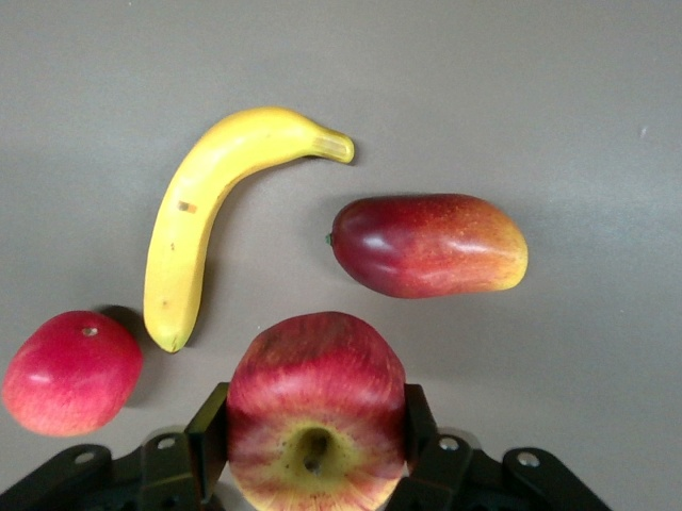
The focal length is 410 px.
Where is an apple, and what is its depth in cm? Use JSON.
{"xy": [314, 409], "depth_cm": 13.1}
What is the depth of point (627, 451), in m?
0.306
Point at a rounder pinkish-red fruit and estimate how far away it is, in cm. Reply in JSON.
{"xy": [70, 373], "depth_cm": 24.7}
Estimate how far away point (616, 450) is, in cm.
30.7
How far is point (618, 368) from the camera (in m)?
0.297
